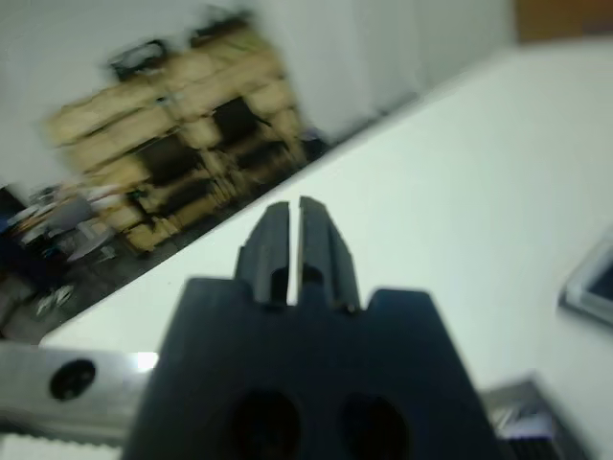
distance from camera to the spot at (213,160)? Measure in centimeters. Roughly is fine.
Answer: ~281 cm
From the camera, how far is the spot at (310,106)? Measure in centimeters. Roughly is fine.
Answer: ~276 cm
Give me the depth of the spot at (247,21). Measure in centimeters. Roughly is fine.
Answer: ~272 cm
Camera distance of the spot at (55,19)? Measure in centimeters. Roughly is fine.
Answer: ~229 cm
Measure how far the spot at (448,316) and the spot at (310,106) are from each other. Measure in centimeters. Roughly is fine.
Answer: ~283 cm
